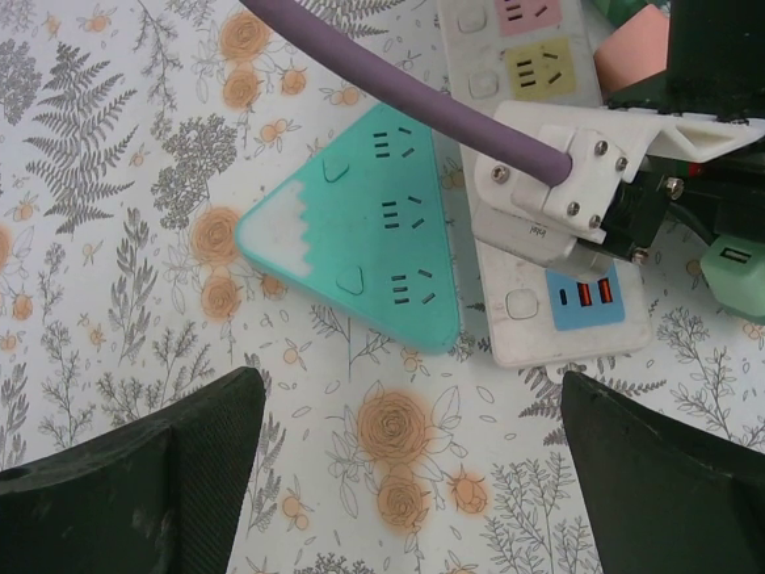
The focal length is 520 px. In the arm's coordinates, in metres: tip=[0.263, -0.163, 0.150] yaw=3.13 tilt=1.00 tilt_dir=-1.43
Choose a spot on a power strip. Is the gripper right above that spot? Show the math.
Power strip: pixel (511, 49)
Where the gripper would land: (472, 379)
Gap right in the picture ≈ 0.027 m
Gap up in the picture ≈ 0.182 m
Picture right, in the arm's axes = (cos(yaw), sin(yaw)) = (cos(3.13), sin(3.13)) = (-1.000, 0.012)
Picture up, in the arm's axes = (-sin(yaw), cos(yaw)) = (-0.012, -1.000)
Move = gap right × picture right + gap up × picture up = 0.027 × (-1.000, 0.012) + 0.182 × (-0.012, -1.000) = (-0.029, -0.182) m
New position = tip + move = (0.263, -0.163) + (-0.029, -0.182) = (0.234, -0.345) m
Length of the move = √((-0.029)² + (-0.182)²) = 0.184 m
Lined up (within 0.02 m)? 0.184 ≥ 0.02, so no
